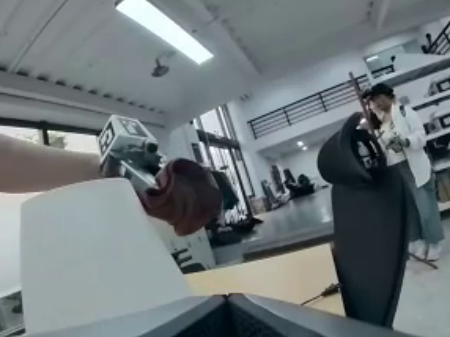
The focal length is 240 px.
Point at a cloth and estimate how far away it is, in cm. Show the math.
Position in the image: (186, 199)
Endpoints: (157, 176), (212, 219)
Size in the image = sqrt((212 - 157)^2 + (219 - 176)^2) = 70 px
True size: about 9.5 cm
Distance from the camera = focal length * true size / size in the image = 240 * 9.5 / 70 = 32.6 cm
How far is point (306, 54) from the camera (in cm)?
317.4
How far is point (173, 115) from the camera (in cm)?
402.2
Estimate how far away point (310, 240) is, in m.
3.089
